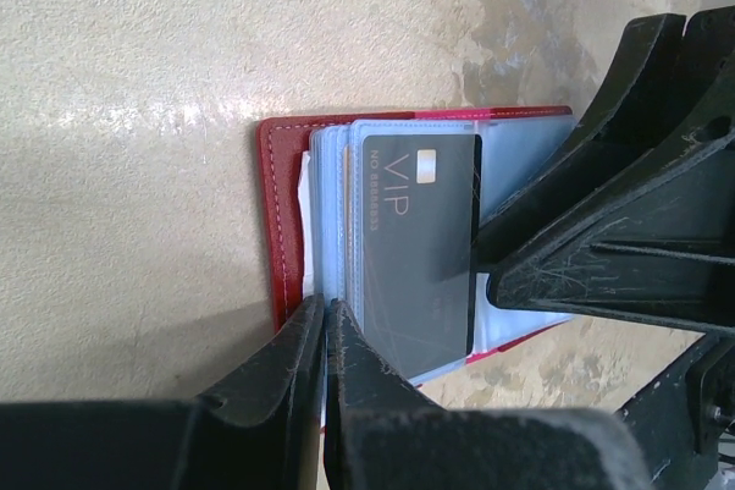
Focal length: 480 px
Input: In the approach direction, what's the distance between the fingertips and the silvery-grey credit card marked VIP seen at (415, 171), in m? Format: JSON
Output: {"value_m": 0.039}
